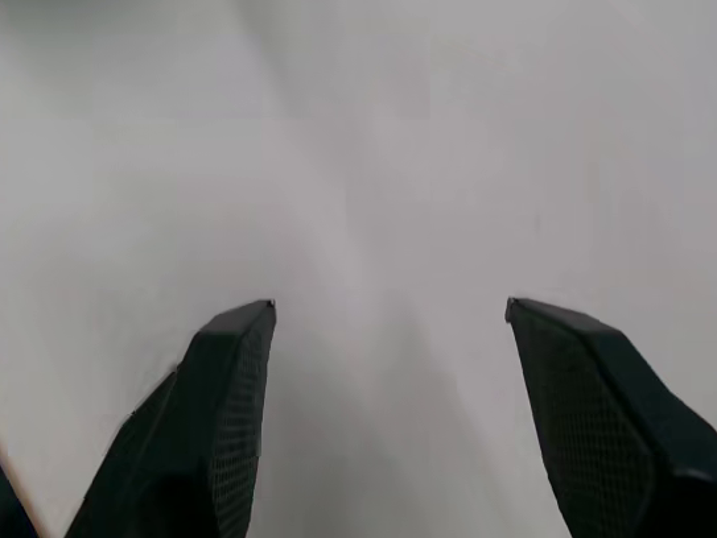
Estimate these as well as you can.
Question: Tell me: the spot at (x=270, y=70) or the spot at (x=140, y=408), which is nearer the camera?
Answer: the spot at (x=140, y=408)

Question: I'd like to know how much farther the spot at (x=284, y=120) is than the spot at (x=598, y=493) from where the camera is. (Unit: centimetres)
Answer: 10.0 cm

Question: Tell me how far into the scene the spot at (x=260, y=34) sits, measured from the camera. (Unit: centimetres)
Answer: 16.8 cm

